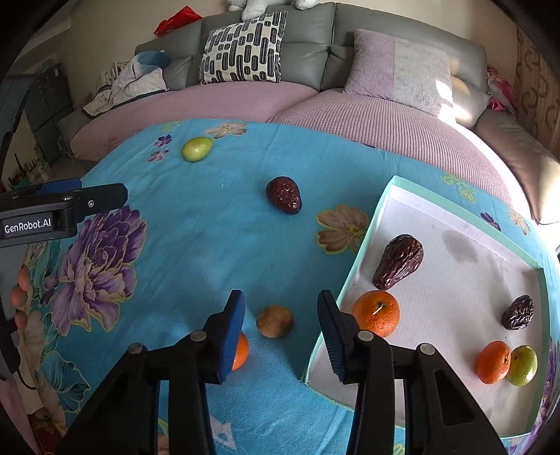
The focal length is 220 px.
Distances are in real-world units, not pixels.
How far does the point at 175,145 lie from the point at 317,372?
0.411 metres

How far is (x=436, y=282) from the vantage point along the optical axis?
0.531 feet

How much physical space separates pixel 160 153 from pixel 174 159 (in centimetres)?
4.9

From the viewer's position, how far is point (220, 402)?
0.115m

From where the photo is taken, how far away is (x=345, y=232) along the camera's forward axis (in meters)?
0.209

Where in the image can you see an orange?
[240, 351]

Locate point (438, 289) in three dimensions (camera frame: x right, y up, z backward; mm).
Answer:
(150, -46, -157)

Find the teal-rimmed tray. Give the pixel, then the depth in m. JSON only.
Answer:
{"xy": [385, 198], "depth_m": 0.202}

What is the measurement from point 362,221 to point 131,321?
0.251 metres

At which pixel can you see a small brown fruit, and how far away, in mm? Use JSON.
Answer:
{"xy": [275, 321], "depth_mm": 139}

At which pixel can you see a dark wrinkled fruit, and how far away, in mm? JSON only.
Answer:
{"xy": [284, 195], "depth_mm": 215}

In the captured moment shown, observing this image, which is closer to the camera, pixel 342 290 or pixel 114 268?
pixel 342 290

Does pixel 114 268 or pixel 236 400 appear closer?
pixel 236 400

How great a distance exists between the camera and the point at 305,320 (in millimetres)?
155

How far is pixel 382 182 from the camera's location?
0.255 m

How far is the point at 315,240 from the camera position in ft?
0.669

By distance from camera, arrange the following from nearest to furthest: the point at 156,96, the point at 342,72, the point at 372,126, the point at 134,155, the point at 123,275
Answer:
the point at 123,275, the point at 134,155, the point at 372,126, the point at 342,72, the point at 156,96

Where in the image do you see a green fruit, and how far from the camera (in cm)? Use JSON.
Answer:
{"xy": [197, 149], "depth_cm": 29.2}

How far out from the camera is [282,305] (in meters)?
0.163

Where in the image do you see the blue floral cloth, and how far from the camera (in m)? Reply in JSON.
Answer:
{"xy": [196, 224], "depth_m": 0.219}

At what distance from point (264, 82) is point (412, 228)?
31.08 inches

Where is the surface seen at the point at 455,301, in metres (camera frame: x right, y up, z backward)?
(0.168, -0.058, -0.147)

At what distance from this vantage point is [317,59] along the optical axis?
67.5 cm
